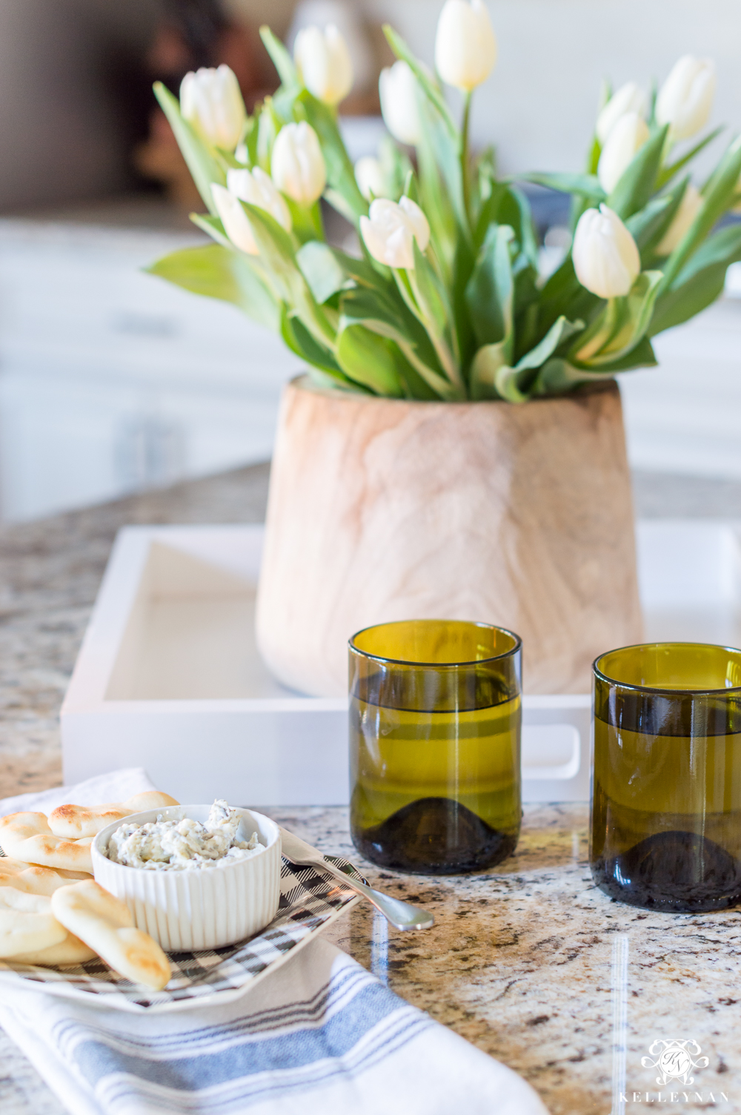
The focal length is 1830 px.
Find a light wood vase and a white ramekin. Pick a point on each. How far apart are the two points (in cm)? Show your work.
Light wood vase: at (447, 531), depth ≈ 92.1 cm
White ramekin: at (196, 889), depth ≈ 68.6 cm
Offset in the image plane ≈ 17.3 cm
Depth offset = 92.1 − 68.6 = 23.5 cm
Distance = √(offset in the image plane² + depth offset²) = √(17.3² + 23.5²) = 29.2 cm
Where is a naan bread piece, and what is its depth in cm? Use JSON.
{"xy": [103, 814], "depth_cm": 74.9}
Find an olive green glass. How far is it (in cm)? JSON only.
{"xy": [435, 745], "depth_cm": 78.7}
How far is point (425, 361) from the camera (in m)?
0.931
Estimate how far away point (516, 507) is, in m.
0.919
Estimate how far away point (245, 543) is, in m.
1.230
